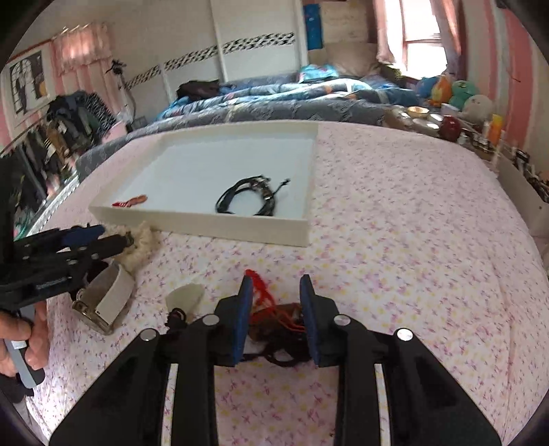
1. What's the depth of the red-corded pendant at (271, 309) in this frame, in centimetres? Round it. Use a full sentence.
The red-corded pendant at (271, 309) is at a depth of 14 cm.
2. Ranking the white watch at (106, 295) and the pink flowered cloth at (395, 239) by distance from the camera, which comes out farther? Use a full sentence.
Measured from the camera, the farther of the white watch at (106, 295) and the pink flowered cloth at (395, 239) is the pink flowered cloth.
3. How far does pixel (272, 204) lie from the point of view of this shot, in centimetres? Round it. Use a full sentence.
Relative to the camera, pixel (272, 204) sits at a depth of 22 cm.
4. distance from camera to pixel (240, 231), in centimetres? Round it. Use a full sentence.
The range from the camera to pixel (240, 231) is 20 cm.
5. Please report the distance between the lens and pixel (339, 82). Report lengths in centimetres. Round it. Use a full sentence.
From the viewpoint of this photo, pixel (339, 82) is 110 cm away.
6. Give the 3D distance separating the red-corded pendant at (271, 309) and the pink flowered cloth at (395, 239). Report lengths in centimetres. Round it. Use a full sentence.
The segment joining the red-corded pendant at (271, 309) and the pink flowered cloth at (395, 239) has a length of 14 cm.
7. Calculate the distance from pixel (212, 72) to the white watch at (106, 295). Report lengths in centimetres. Round it. Use a full sentence.
Measured in 3D, the distance from pixel (212, 72) to the white watch at (106, 295) is 300 cm.
8. Pixel (339, 82) and pixel (183, 119): distance, in centimetres? Round it. Use a full sentence.
The estimated distance from pixel (183, 119) to pixel (339, 82) is 100 cm.
